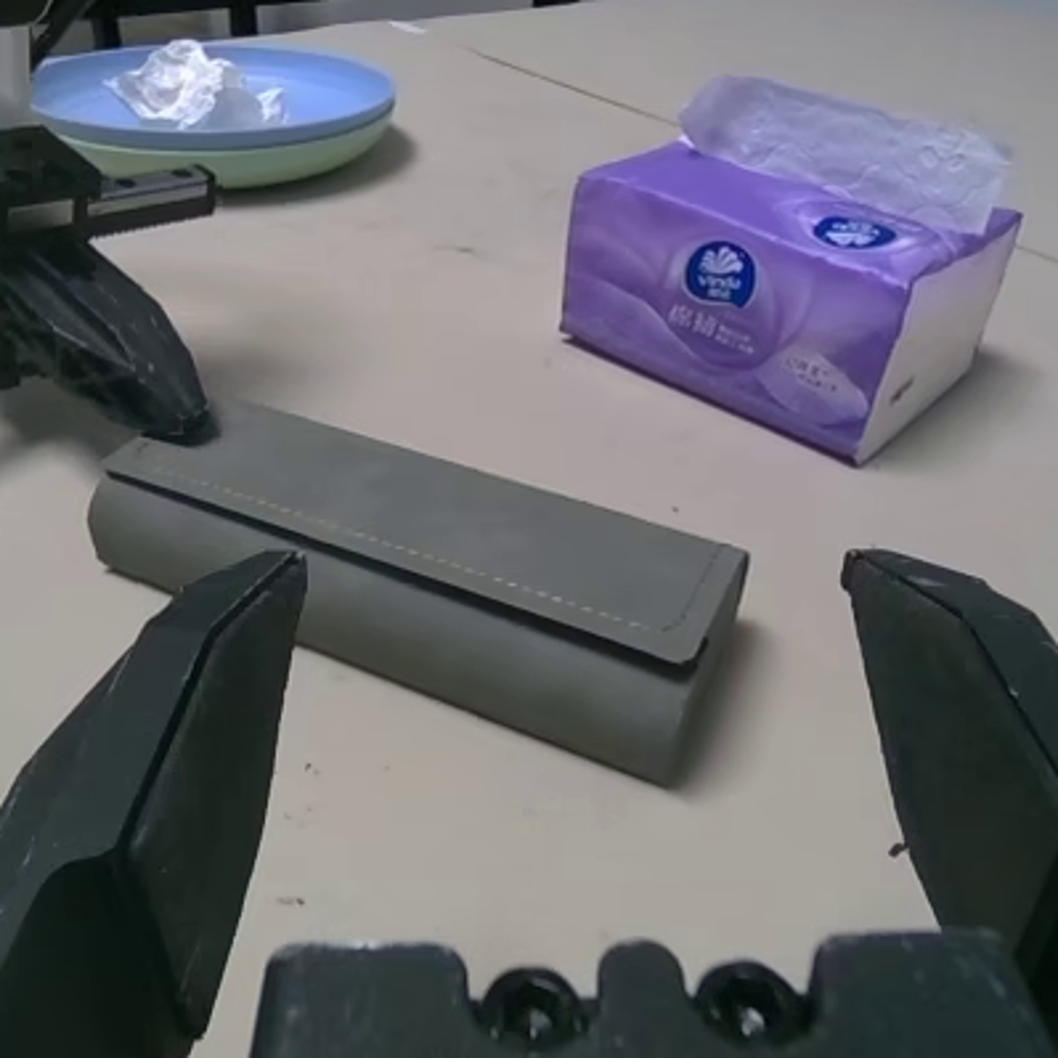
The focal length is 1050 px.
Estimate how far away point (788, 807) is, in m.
0.22
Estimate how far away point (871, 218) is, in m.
0.32
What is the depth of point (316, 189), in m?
0.52
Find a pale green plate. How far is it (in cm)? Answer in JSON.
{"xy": [255, 168], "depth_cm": 49.1}
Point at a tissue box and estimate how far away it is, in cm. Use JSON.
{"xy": [804, 308], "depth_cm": 31.3}
